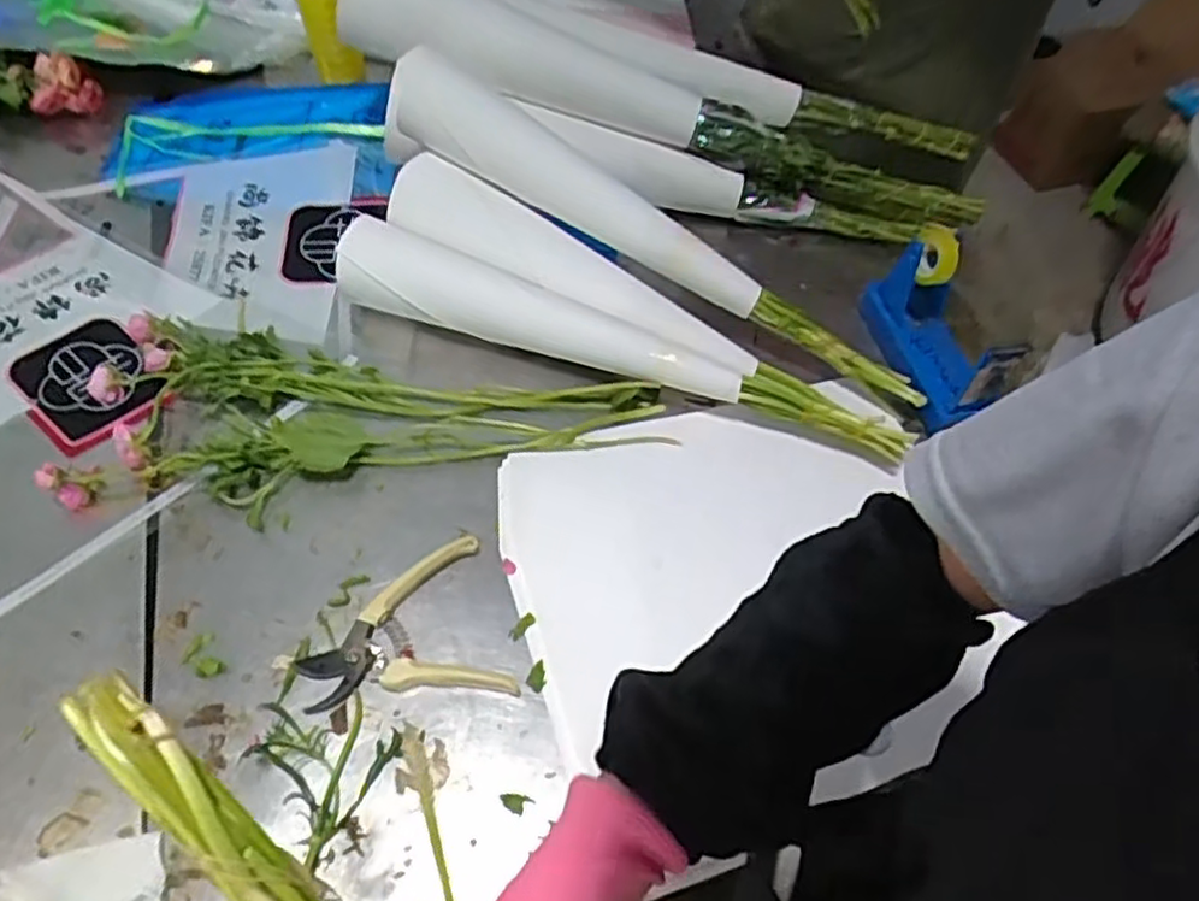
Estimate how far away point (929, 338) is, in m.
0.78
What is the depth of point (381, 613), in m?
0.63
